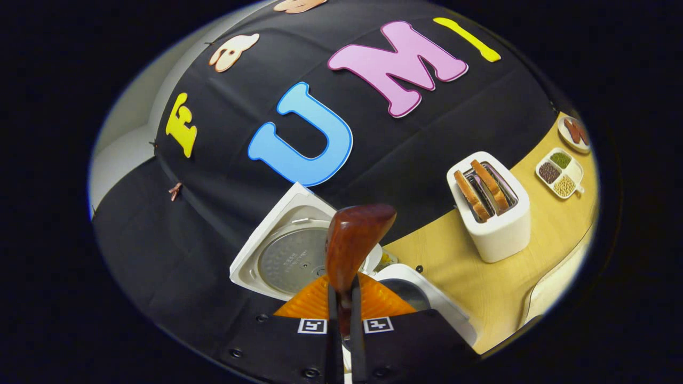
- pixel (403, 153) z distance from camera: 47.9 cm
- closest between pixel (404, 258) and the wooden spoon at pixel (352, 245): The wooden spoon at pixel (352, 245)
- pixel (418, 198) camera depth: 56.0 cm
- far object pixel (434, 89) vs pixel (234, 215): Pixel (234, 215)
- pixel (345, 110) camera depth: 43.5 cm
